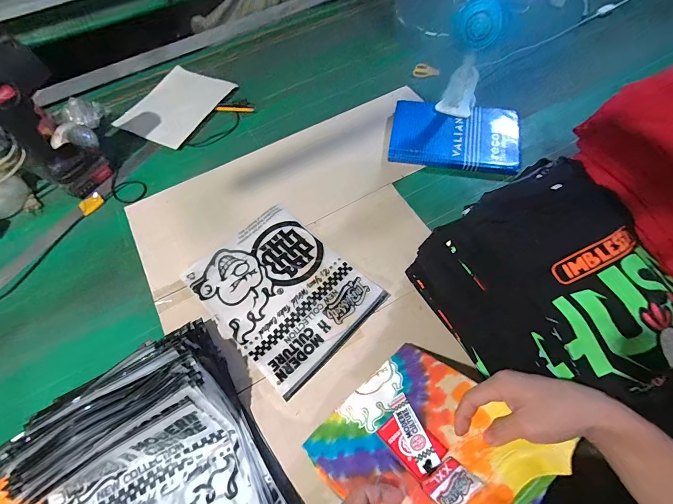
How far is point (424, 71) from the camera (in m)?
0.91
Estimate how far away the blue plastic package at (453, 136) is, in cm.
76.0
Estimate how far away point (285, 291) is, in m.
0.63
